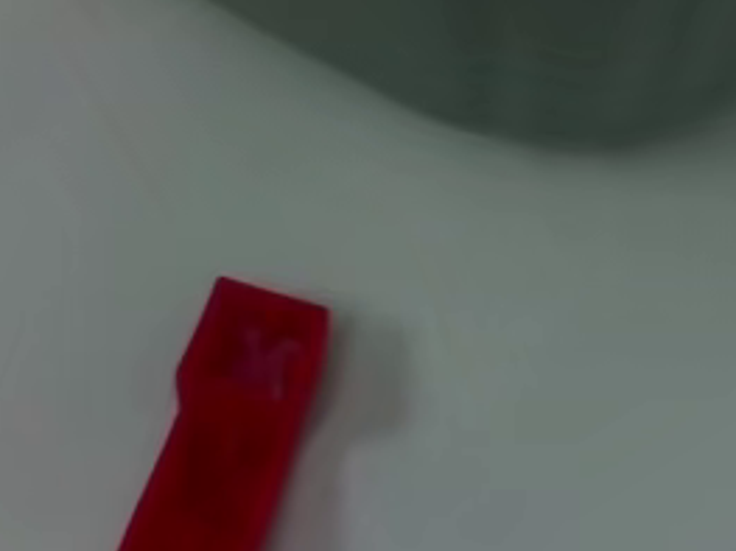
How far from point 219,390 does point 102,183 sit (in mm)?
35

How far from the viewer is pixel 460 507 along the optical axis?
0.220m

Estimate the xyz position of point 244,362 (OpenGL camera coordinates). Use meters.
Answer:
(-0.016, -0.011, -0.221)

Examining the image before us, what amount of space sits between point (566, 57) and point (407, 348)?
50mm

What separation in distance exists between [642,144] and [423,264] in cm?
3.4

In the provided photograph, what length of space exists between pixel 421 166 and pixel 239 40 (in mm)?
31

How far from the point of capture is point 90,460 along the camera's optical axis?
0.223 m

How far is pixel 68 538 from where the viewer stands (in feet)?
0.724

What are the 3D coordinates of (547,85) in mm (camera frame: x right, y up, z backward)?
(21, 23, -202)

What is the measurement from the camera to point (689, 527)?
0.218 metres

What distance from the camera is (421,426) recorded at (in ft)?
0.731

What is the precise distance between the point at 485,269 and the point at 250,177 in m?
0.035

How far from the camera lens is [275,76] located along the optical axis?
236 millimetres

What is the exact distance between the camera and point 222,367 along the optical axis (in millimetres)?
221

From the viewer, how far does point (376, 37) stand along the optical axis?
20.6 centimetres

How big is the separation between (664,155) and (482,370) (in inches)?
1.54

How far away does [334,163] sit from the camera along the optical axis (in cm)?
23.3

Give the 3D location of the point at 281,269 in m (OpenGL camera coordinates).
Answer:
(-0.012, 0.001, -0.229)
